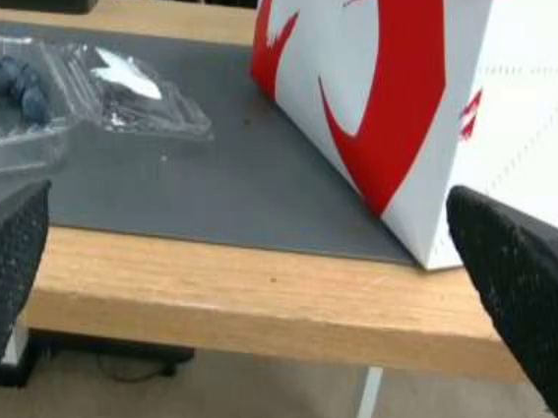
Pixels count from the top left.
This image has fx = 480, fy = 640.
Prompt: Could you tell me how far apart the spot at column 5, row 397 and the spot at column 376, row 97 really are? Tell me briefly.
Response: I get 115 centimetres.

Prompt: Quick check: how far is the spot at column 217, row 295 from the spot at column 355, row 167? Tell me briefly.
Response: Straight line: 14 centimetres.

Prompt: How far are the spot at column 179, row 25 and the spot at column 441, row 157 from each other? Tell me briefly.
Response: Estimated: 51 centimetres.

